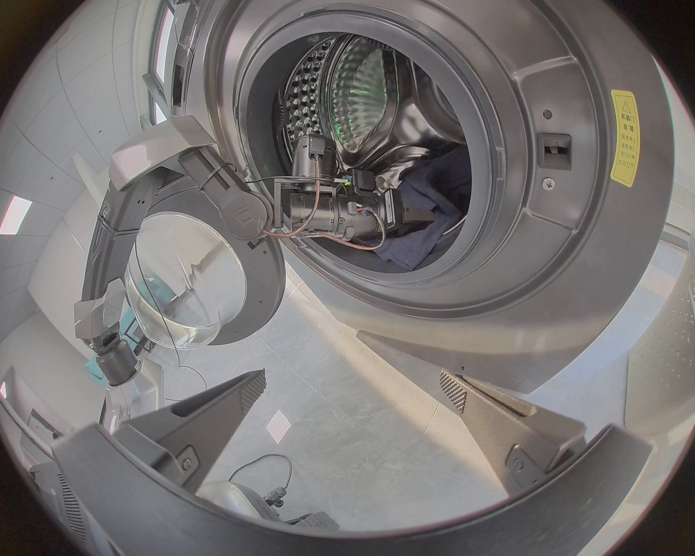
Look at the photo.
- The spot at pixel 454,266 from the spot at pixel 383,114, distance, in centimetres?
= 36.1
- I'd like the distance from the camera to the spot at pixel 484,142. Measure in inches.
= 3.3
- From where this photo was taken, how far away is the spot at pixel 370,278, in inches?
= 11.9
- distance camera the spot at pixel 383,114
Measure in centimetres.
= 31.5
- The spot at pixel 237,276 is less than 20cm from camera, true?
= no
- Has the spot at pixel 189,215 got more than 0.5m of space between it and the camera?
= no
